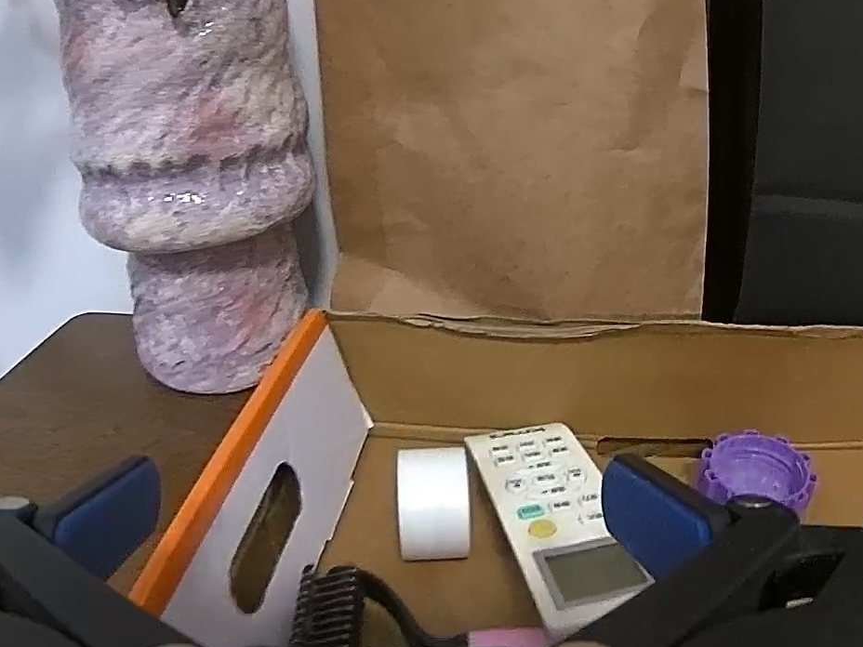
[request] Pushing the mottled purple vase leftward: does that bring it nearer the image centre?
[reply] no
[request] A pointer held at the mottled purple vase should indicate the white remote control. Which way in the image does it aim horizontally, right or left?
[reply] right
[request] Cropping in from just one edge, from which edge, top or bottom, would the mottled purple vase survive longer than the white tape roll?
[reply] bottom
